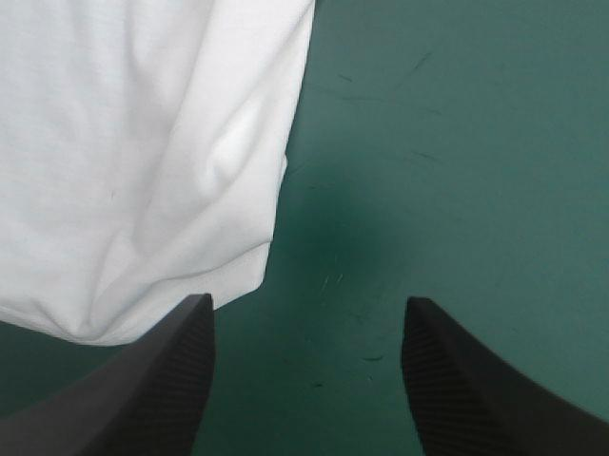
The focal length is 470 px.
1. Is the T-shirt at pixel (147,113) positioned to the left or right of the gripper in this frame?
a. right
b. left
b. left
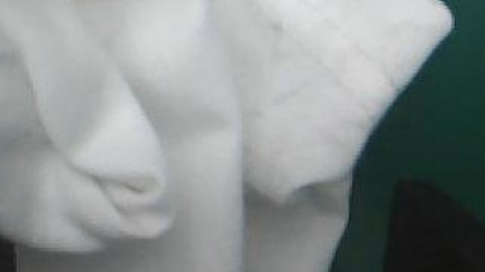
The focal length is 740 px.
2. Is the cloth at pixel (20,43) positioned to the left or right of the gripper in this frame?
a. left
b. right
a. left
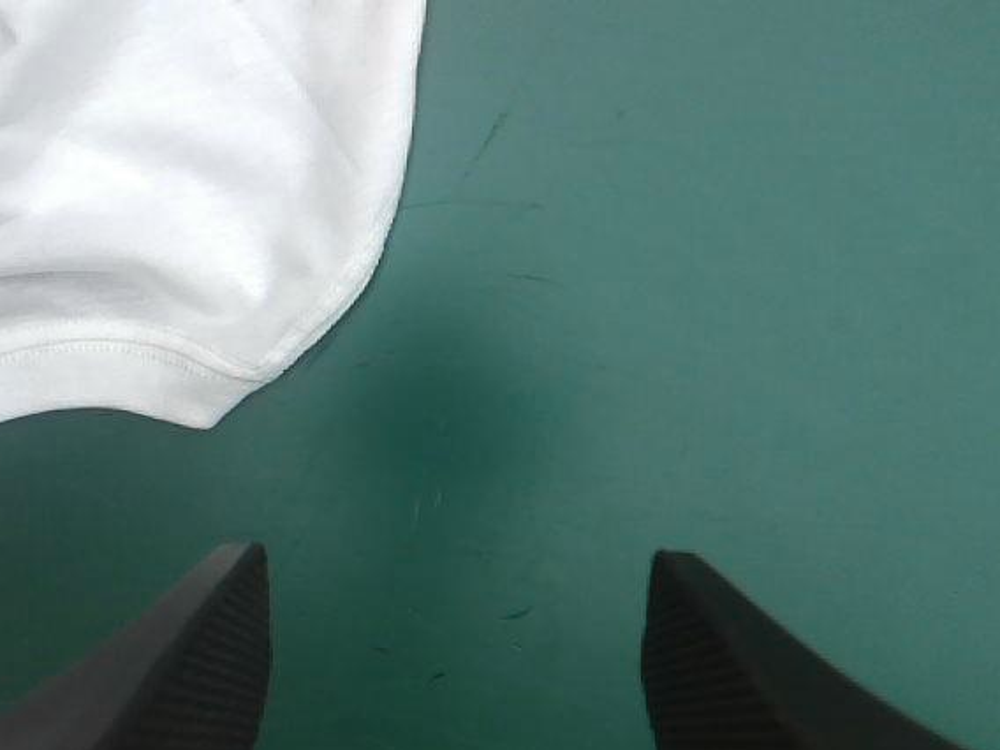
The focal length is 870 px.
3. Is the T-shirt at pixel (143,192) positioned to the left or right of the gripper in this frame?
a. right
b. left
b. left
